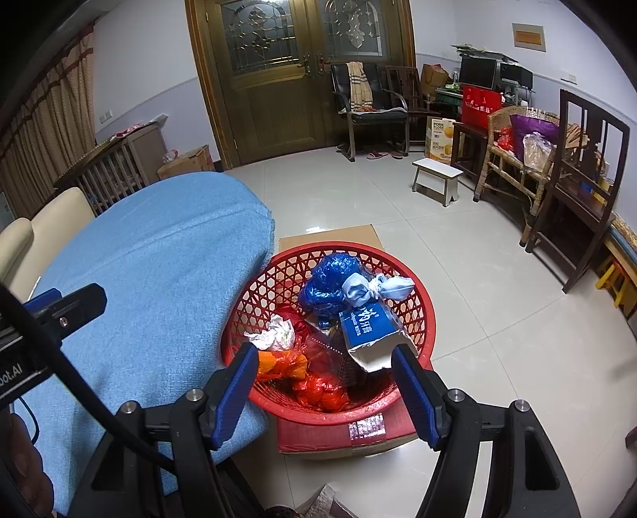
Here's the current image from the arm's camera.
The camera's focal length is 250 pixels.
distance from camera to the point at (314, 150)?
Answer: It's 2.373 m away.
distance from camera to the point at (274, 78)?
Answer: It's 1.774 m away.
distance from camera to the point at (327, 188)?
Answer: It's 1.687 m away.
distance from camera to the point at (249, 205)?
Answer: It's 0.361 m away.
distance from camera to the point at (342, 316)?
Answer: It's 0.286 m away.
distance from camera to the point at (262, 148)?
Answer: It's 2.314 m away.
